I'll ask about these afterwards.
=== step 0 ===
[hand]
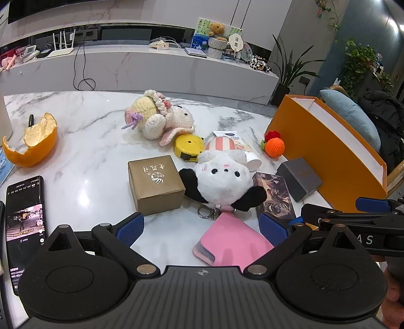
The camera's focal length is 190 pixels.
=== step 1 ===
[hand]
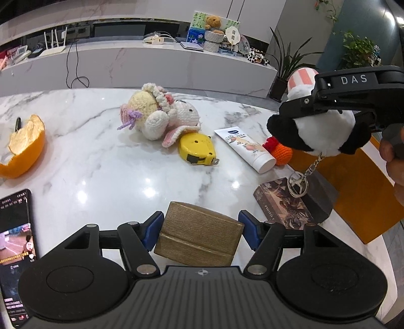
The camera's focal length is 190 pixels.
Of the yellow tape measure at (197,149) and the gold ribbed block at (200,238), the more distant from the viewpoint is the yellow tape measure.
